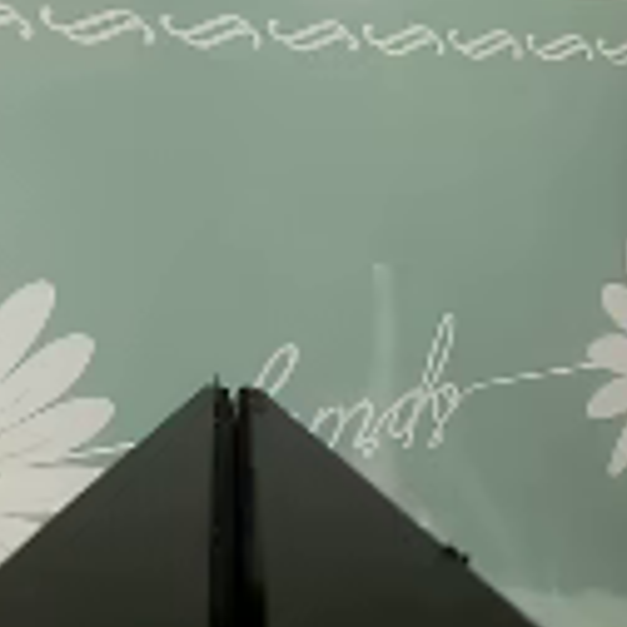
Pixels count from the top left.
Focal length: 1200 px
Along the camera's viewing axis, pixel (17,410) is 30.8 cm out.
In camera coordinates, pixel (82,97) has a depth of 30.3 cm.
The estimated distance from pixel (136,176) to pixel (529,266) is 15.5 cm.
